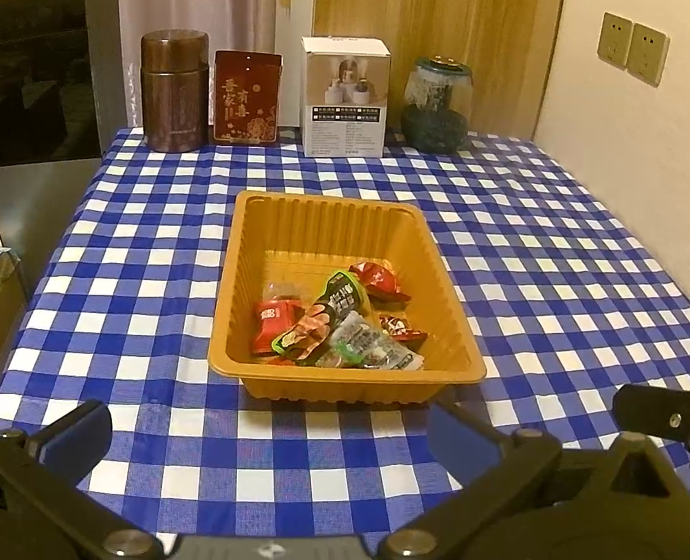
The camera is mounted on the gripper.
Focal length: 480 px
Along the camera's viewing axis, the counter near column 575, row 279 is 59.0 cm out.
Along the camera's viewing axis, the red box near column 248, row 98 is 72.7 cm out.
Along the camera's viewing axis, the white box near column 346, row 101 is 72.6 cm out.
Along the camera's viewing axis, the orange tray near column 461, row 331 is 40.0 cm out.
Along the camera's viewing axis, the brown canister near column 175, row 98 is 68.7 cm out.
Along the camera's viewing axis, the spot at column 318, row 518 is 31.2 cm out.
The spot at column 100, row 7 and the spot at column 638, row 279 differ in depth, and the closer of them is the spot at column 638, row 279.
